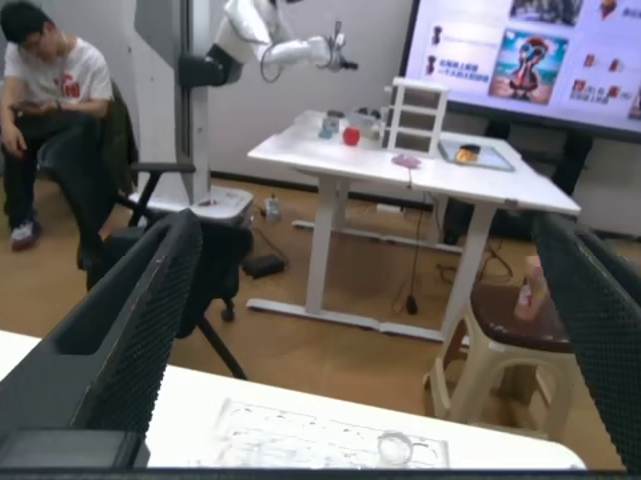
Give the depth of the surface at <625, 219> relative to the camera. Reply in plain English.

I'd say 3.07 m.

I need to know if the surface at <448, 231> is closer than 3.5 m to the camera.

Yes.

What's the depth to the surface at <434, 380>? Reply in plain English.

Looks like 1.47 m.

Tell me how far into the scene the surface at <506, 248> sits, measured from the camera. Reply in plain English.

Looks like 2.83 m.

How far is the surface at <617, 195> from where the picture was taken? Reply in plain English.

Somewhere near 2.99 m.

